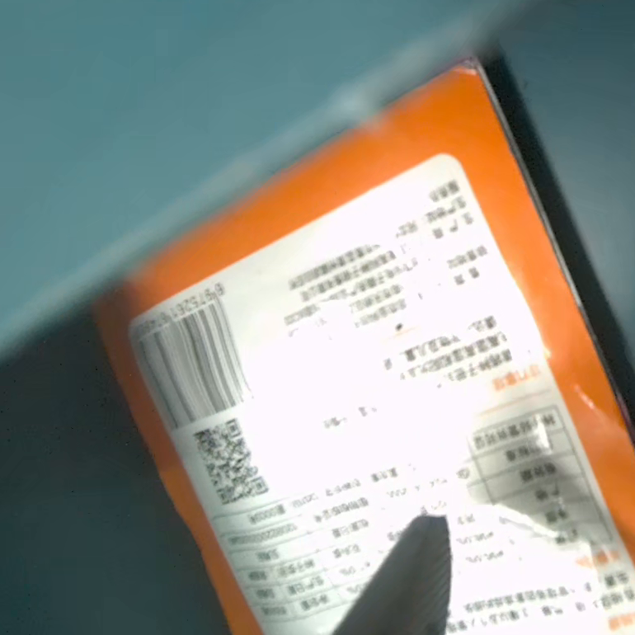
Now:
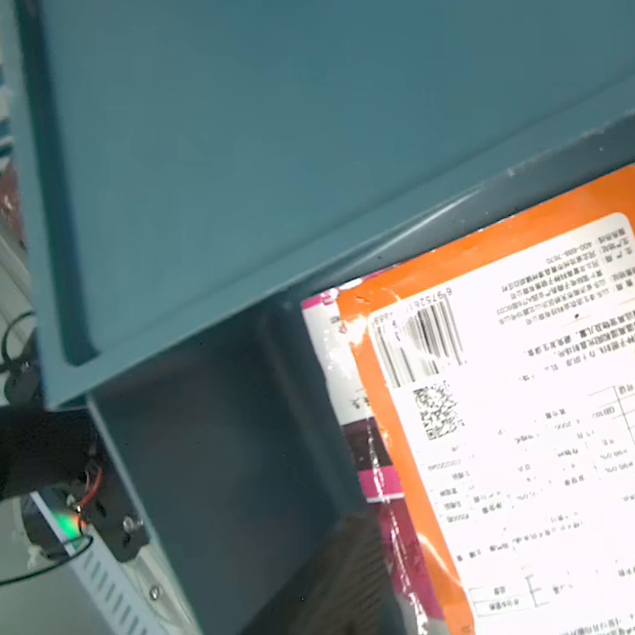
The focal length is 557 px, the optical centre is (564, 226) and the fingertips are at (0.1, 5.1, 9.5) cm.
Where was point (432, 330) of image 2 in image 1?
[204, 347]
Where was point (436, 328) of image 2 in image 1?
[209, 345]
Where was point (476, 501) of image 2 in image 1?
[292, 592]
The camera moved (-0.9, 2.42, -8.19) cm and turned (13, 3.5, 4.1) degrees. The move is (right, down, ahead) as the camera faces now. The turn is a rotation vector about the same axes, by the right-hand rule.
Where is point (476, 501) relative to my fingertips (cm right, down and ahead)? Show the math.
Match in image 1: (292, 592)
Lens distortion: small
Without the rotation = (292, 592) rotated by (-13, -3.5, -4.1) degrees = (222, 856)
Shift in y = 856 - 501 = 355 px
Pixels from centre = 856 - 226 = 630 px
Depth = (focal length * move down - pixels from centre * move ahead) / shift = (557 * 2.42 - 630 * (-8.19)) / 355 = (1347.94 - (-5159.7)) / 355 = 6507.64 / 355 = 18.3 cm
Right of the camera ≈ -2.9 cm
Down from the camera ≈ 8.5 cm
Offset = (right, down, depth) - fingertips = (-2.9, 8.5, 18.3) - (0.1, 5.1, 9.5) = (-3.0, 3.4, 8.8) cm
Between the fingers? no
